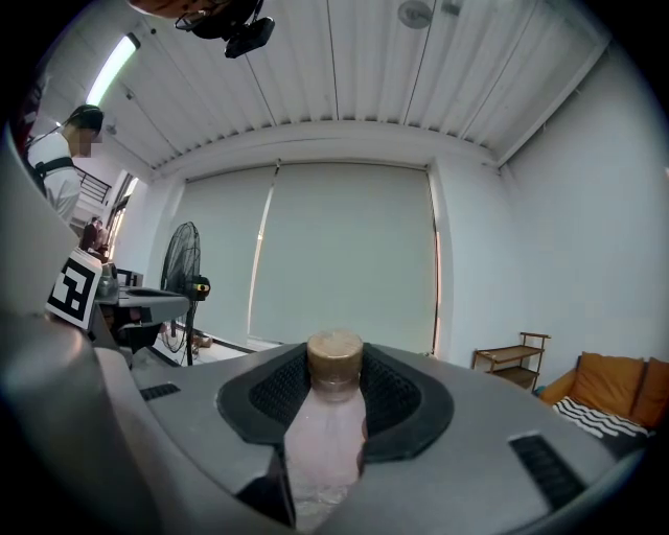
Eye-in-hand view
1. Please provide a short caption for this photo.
Wide-angle gripper view inside a white room
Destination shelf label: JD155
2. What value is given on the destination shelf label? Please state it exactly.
JD155
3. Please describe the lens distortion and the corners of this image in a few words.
Strong fisheye distortion with dark corners
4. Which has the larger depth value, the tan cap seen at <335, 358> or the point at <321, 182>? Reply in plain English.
Probably the point at <321, 182>.
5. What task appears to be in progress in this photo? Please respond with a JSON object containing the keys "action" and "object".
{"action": "gripping or holding", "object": "capped bottle"}
